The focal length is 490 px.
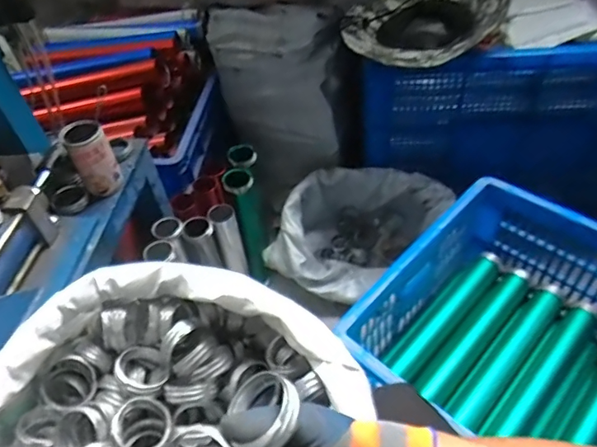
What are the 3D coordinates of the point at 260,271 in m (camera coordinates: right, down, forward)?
(-0.094, 0.118, 1.196)

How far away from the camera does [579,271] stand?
2.726ft

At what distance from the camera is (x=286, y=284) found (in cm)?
121.3

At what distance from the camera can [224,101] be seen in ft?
3.963

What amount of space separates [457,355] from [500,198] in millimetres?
330

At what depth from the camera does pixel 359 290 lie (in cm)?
110.9

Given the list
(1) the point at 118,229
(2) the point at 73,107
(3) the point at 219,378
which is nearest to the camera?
(3) the point at 219,378

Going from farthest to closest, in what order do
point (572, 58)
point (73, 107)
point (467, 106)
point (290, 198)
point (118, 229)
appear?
point (290, 198)
point (467, 106)
point (73, 107)
point (572, 58)
point (118, 229)

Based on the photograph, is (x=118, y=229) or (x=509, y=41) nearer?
(x=118, y=229)

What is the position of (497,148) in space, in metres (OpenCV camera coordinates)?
(0.457, -0.174, 1.147)

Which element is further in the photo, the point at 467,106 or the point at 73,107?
the point at 467,106

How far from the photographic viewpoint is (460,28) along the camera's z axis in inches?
39.72

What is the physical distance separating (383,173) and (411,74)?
277 millimetres

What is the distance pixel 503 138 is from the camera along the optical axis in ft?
3.676

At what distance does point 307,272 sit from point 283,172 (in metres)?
0.297

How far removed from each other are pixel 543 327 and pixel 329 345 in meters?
0.566

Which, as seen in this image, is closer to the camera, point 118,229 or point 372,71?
point 118,229

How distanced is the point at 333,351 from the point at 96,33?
1058 millimetres

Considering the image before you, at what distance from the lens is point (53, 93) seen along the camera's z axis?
927 mm

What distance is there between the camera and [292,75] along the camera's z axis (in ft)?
3.711

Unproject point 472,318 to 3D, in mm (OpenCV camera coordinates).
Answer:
(332, 181, 950)

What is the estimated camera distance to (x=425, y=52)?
94.8 cm

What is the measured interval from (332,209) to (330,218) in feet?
0.077
